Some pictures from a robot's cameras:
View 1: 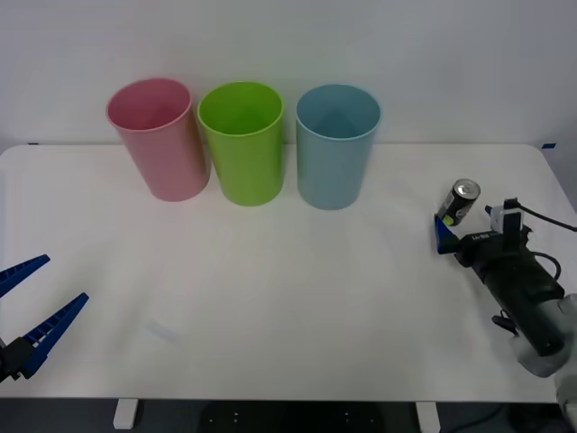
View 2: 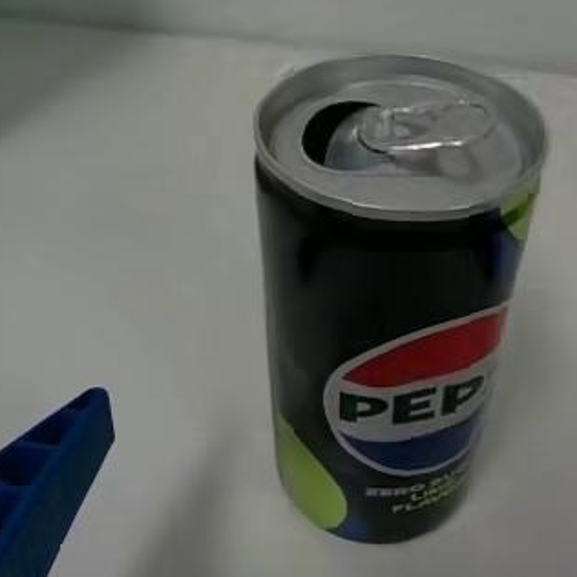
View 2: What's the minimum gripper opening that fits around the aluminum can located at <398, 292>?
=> Approximately 47 millimeters
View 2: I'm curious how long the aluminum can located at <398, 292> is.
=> Approximately 112 millimeters
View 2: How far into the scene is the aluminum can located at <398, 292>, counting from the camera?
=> Approximately 119 millimeters
